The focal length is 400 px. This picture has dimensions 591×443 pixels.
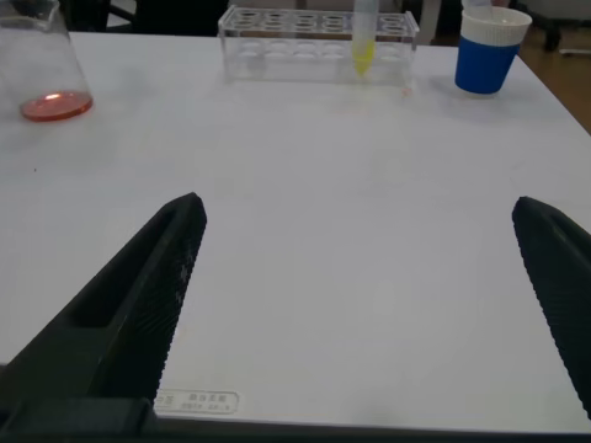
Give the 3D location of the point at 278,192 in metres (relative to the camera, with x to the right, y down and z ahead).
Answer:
(-0.014, -0.026, 0.363)

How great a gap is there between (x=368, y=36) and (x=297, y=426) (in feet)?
1.43

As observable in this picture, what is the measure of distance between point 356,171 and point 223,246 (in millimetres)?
149

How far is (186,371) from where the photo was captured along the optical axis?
240 millimetres

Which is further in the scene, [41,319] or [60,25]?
[60,25]

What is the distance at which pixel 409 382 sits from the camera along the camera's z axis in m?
0.23

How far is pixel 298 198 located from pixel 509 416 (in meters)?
0.23

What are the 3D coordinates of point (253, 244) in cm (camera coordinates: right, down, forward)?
(-3.2, 1.8, 31.7)

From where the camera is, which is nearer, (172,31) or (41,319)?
(41,319)

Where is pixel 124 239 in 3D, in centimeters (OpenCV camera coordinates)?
(-13.3, 1.4, 32.5)

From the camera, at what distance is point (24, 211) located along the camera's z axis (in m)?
0.35

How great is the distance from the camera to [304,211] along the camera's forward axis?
1.127 ft

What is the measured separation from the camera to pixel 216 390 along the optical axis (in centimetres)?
23.1

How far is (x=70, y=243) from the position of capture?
32.3 centimetres

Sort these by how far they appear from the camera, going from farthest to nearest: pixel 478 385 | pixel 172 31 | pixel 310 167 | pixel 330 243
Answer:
pixel 172 31 > pixel 310 167 > pixel 330 243 > pixel 478 385

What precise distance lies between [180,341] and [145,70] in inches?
17.14

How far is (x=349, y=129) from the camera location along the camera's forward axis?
440mm

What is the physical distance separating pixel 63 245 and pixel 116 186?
75 millimetres

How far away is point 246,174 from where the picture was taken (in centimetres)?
38.4

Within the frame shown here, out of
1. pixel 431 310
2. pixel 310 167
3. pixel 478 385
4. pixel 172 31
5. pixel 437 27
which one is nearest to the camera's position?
pixel 478 385

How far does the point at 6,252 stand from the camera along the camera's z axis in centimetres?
31.7

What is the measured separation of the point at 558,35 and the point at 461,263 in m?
3.09

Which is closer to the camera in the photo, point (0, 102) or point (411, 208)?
point (411, 208)
